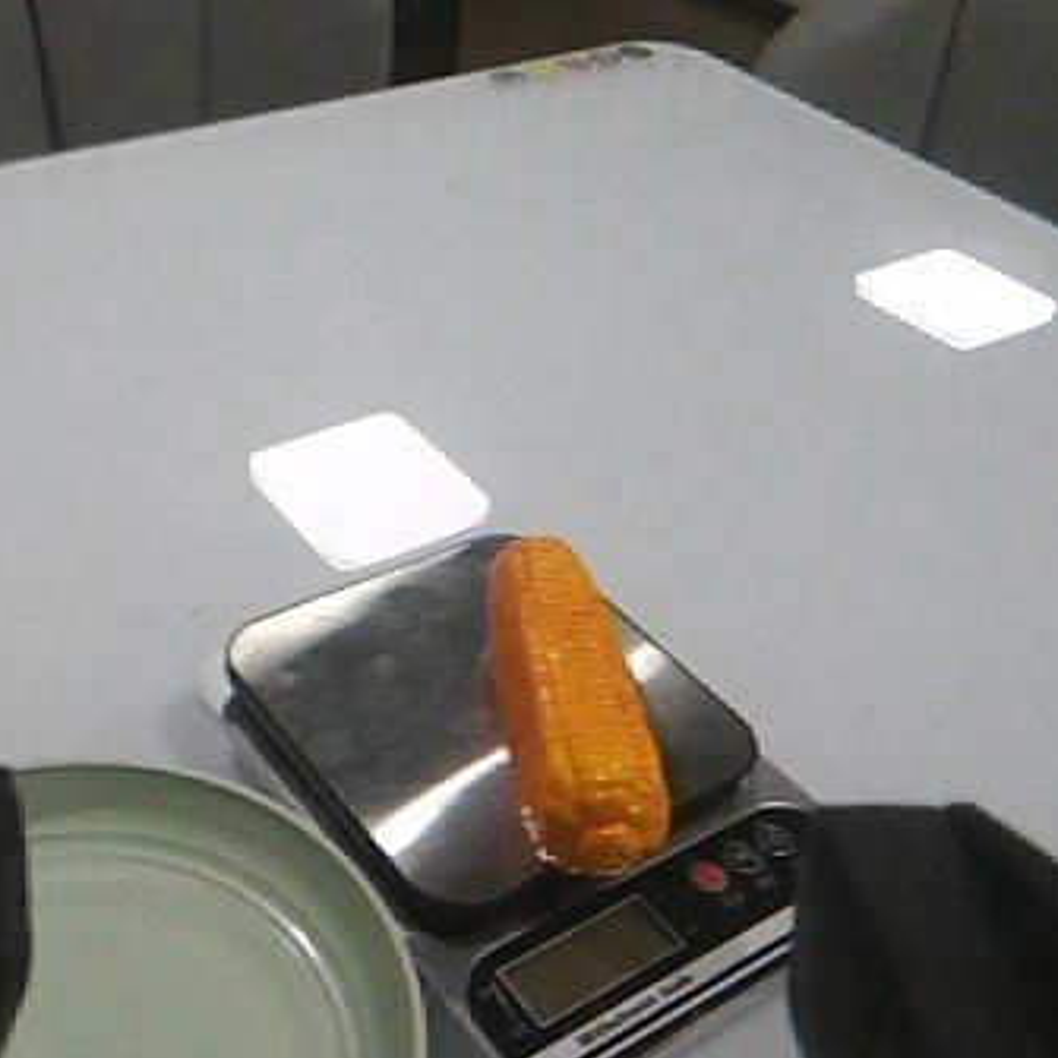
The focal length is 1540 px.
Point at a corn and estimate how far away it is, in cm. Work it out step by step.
Pixel: (579, 731)
Endpoints: (505, 727), (637, 683)
Size in the image = sqrt((637 - 505)**2 + (727 - 683)**2) = 139 px
Real size ~ 4.1 cm
Depth = focal length * real size / size in the image = 1540 * 4.1 / 139 = 45.4 cm
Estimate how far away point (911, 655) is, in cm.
59.9
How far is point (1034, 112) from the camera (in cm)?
113.5
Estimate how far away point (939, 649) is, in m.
0.60
